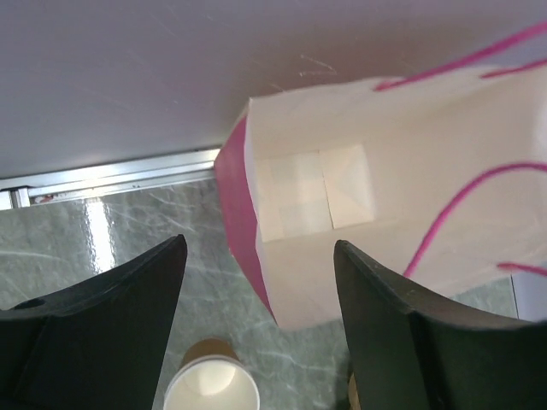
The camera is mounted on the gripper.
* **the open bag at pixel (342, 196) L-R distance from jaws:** right 3.9 inches
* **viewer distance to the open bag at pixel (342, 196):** 17.9 inches
